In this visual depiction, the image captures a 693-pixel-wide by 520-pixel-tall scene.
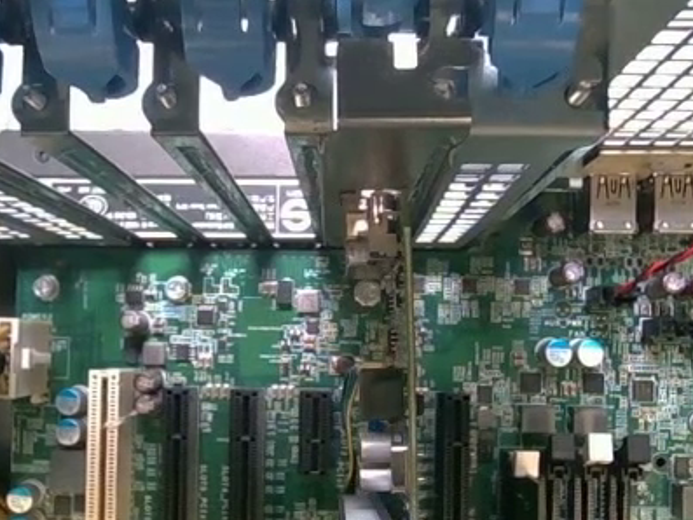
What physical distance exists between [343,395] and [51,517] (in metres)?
0.10

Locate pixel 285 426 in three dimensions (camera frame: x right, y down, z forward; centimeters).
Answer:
(-1.9, 5.1, 20.6)

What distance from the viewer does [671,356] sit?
208 millimetres

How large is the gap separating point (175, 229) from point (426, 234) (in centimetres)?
7.0

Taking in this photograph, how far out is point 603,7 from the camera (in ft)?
0.35

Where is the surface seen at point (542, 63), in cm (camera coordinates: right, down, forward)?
(2.6, -2.6, 9.5)

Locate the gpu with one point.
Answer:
[381, 447]

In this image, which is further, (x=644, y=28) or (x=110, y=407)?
(x=110, y=407)

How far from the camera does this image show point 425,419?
0.21 metres

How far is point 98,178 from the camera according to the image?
13.5 centimetres

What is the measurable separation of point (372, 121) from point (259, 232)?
0.326 ft

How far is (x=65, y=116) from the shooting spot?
0.10m

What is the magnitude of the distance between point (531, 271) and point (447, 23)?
0.12 metres

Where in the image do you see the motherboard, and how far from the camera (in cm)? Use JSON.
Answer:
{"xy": [247, 335], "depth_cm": 21.0}

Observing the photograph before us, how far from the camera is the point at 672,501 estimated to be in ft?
0.66

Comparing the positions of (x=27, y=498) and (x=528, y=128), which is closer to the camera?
(x=528, y=128)

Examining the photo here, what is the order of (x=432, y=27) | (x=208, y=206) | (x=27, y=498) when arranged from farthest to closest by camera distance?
(x=27, y=498) > (x=208, y=206) > (x=432, y=27)

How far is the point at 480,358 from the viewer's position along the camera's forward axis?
0.685ft

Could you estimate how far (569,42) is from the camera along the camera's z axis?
9.3cm
